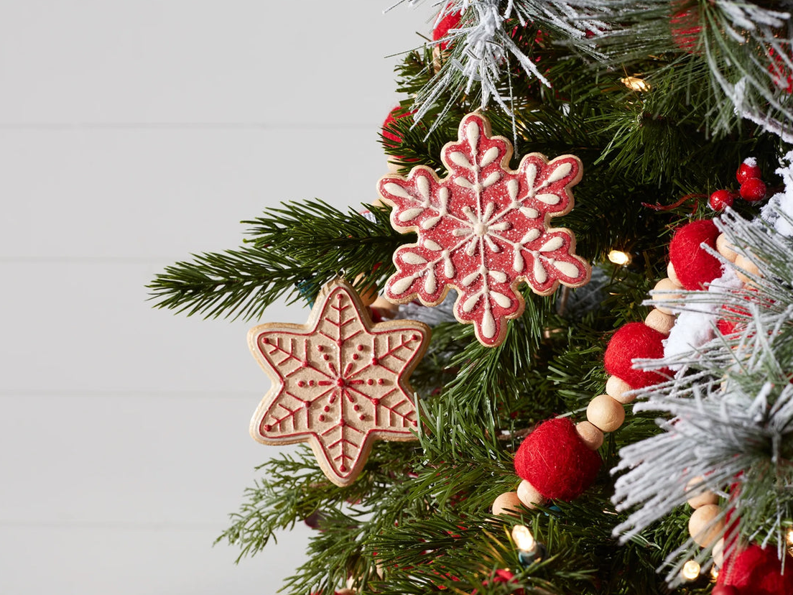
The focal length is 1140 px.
The red felt ball at pixel (557, 460) width, in centimeters? Leave out the unit.

3.6

How far is the red felt ball at pixel (557, 460) to the snowflake cookie ornament at pixel (483, 230), in centimeters? Leave out the unit.

12.4

Can the hand, opened 5 centimeters, get around the snowflake cookie ornament at pixel (483, 230)? (yes/no)

no

